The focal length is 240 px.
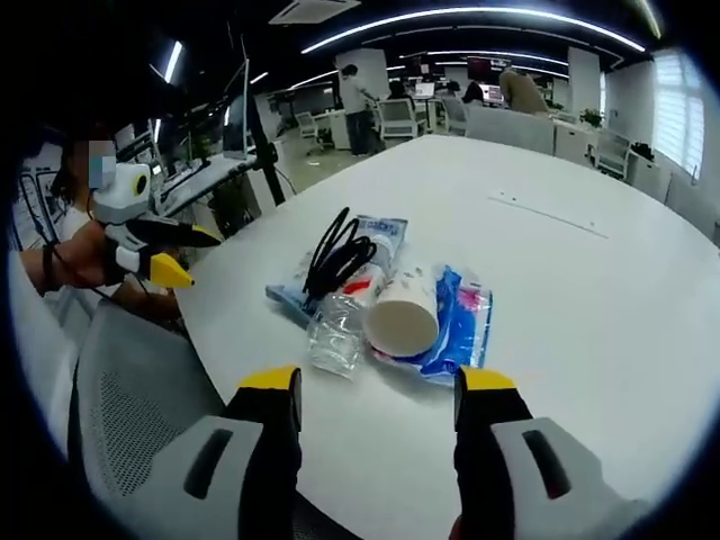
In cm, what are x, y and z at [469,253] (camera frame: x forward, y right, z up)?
(33.0, 14.5, 1.5)

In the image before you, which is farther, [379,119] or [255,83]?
[255,83]

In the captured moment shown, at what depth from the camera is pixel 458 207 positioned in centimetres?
43.6

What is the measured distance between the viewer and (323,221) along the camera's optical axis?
469 mm

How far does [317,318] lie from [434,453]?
181 mm

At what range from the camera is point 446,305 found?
0.777 ft

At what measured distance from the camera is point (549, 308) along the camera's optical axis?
0.230 m

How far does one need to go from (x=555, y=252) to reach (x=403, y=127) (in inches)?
112.75

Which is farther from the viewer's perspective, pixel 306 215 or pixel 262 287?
pixel 306 215

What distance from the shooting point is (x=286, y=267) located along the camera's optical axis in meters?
0.370

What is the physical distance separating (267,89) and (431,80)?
3574 millimetres

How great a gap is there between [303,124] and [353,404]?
191.35 inches

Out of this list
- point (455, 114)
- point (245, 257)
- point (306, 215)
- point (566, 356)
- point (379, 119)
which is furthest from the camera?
point (379, 119)

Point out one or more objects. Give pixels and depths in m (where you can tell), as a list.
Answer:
- grey mesh chair (141, 422)
- cup (403, 309): 0.191 m

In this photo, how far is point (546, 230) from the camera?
345 millimetres

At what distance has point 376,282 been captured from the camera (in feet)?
0.802

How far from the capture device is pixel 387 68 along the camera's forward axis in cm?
400.7

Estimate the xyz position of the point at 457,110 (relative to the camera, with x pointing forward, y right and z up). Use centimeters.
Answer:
(210.2, 94.9, 168.6)
